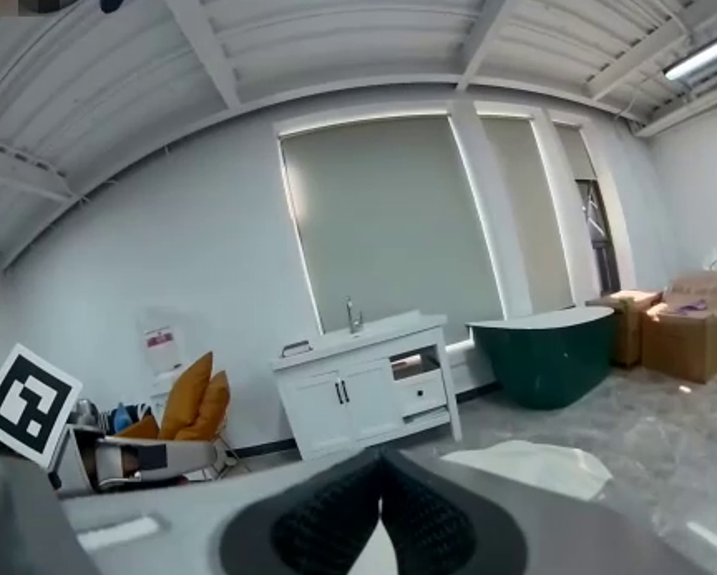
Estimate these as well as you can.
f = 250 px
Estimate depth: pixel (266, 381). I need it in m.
1.747 m or so.
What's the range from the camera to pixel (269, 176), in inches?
73.6 in, roughly.
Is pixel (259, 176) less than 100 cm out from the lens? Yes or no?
no
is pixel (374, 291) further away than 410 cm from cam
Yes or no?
no
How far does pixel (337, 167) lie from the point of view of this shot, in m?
The camera is 1.956 m from pixel (337, 167).
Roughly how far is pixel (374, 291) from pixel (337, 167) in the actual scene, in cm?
About 103.2 cm apart.
